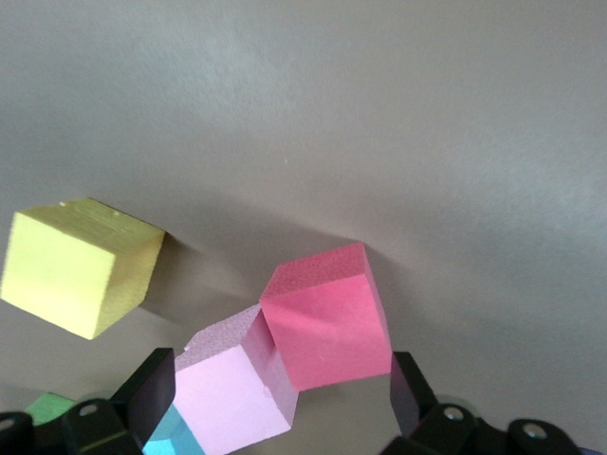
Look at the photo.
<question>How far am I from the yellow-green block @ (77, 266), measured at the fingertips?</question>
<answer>13.4 centimeters.</answer>
